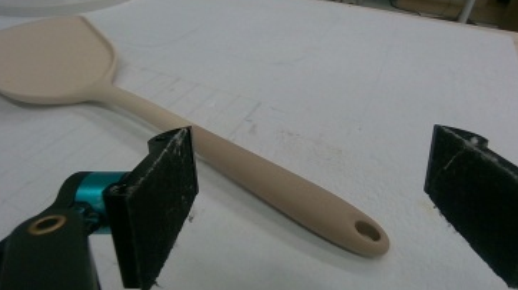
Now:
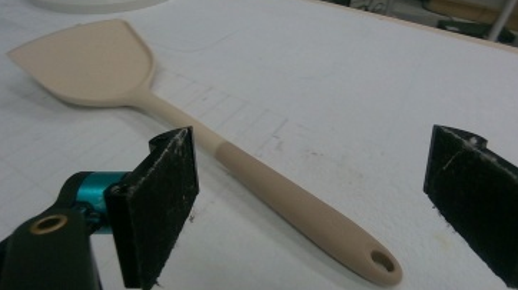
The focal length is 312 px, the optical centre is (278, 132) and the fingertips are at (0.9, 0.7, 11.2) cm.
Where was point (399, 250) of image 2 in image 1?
[385, 220]
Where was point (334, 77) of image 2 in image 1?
[306, 61]
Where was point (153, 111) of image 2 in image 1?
[117, 105]
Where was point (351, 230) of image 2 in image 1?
[333, 202]
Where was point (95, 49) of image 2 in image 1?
[49, 45]
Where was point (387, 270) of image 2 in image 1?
[372, 240]
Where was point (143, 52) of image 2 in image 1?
[104, 47]
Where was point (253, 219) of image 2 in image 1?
[229, 203]
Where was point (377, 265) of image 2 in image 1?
[362, 235]
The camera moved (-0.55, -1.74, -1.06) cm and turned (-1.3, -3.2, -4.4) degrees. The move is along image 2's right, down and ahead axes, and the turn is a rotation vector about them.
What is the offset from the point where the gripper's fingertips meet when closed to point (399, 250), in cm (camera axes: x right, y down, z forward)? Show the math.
In image 1: (385, 220)
Lens distortion: small
Corrected for the turn = (385, 220) rotated by (1.3, 3.2, 4.4) degrees = (397, 223)
Parallax in y = 223 − 250 = -27 px
Pixels from centre = 223 − 132 = 91 px
Depth = (focal length × move down − pixels from centre × move ahead) / parallax = (312 × (-1.74) − 91 × (-1.06)) / (-27) = (-542.88 − (-96.46)) / (-27) = -446.42 / (-27) = 16.5 cm
Right of the camera = (x − centre x) × depth / focal length = (399 − 278) × 16.5 / 312 = 6.4 cm
Down from the camera = (y − centre y) × depth / focal length = (250 − 132) × 16.5 / 312 = 6.2 cm
Offset = (right, down, depth) − fingertips = (6.4, 6.2, 16.5) − (0.9, 0.7, 11.2) = (5.5, 5.5, 5.3) cm
Would closing now pinch that exact spot? no
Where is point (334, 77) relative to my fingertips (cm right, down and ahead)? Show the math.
In image 1: (306, 61)
Lens distortion: small
Corrected for the turn = (306, 61) rotated by (1.3, 3.2, 4.4) degrees = (330, 56)
Parallax in y = 56 − 77 = -21 px
Pixels from centre = 56 − 132 = -76 px
Depth = (focal length × move down − pixels from centre × move ahead) / parallax = (312 × (-1.74) − (-76) × (-1.06)) / (-21) = (-542.88 − 80.56) / (-21) = -623.44 / (-21) = 29.7 cm
Right of the camera = (x − centre x) × depth / focal length = (334 − 278) × 29.7 / 312 = 5.3 cm
Down from the camera = (y − centre y) × depth / focal length = (77 − 132) × 29.7 / 312 = -5.2 cm
Offset = (right, down, depth) − fingertips = (5.3, -5.2, 29.7) − (0.9, 0.7, 11.2) = (4.4, -5.9, 18.5) cm
Would closing now pinch that exact spot? no
